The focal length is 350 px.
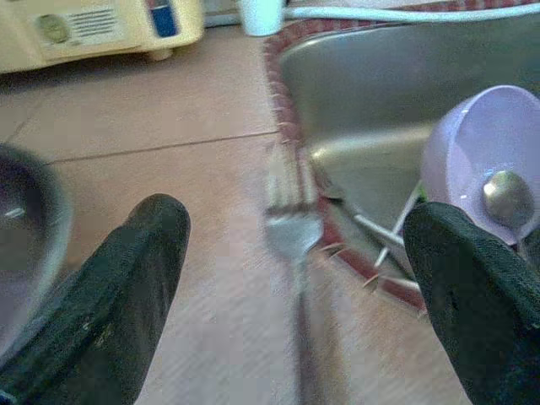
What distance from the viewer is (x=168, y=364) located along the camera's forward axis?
11.7 cm

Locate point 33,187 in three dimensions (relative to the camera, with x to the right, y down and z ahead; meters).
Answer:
(-0.099, -0.007, 0.140)

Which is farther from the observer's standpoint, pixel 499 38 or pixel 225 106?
pixel 499 38

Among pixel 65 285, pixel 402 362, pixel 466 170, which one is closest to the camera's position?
pixel 65 285

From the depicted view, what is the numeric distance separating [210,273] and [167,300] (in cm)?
5.6

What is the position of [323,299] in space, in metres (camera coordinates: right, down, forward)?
(0.019, 0.036, 0.129)

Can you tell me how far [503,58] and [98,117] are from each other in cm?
41.0

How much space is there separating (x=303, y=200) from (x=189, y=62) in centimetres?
19.7

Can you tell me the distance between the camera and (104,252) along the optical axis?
0.071 meters

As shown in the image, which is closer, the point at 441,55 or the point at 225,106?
the point at 225,106

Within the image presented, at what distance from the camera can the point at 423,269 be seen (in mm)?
92

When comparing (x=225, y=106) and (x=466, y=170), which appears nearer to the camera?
(x=225, y=106)

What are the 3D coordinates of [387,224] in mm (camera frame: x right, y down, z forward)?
(117, 21, 348)

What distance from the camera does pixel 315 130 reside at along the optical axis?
380mm

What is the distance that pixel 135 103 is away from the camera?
250mm

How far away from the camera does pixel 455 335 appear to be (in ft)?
0.251

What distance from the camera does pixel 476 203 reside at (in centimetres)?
33.4

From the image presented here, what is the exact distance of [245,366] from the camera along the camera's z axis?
0.376 feet

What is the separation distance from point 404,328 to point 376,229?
228 millimetres

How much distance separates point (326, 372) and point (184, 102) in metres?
0.203

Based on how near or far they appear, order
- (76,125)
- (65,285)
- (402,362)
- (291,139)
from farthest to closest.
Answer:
1. (76,125)
2. (291,139)
3. (402,362)
4. (65,285)

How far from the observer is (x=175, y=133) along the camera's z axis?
0.218m
